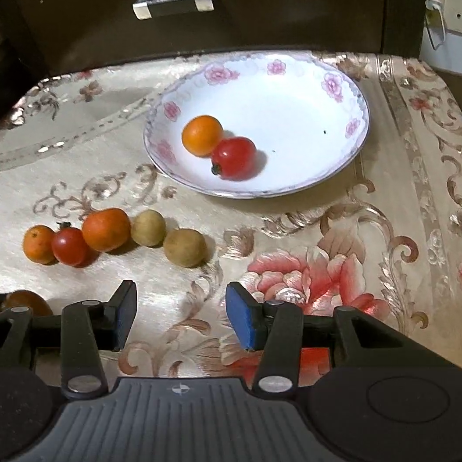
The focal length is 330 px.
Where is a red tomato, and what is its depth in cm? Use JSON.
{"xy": [233, 156], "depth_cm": 21.7}
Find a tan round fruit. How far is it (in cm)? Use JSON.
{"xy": [184, 245], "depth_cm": 19.6}
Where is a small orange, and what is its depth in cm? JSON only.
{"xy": [201, 134], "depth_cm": 23.8}
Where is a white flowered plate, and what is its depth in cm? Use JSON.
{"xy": [303, 113], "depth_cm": 25.2}
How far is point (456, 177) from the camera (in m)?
0.182
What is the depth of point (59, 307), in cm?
21.1
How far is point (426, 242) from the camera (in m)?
0.165
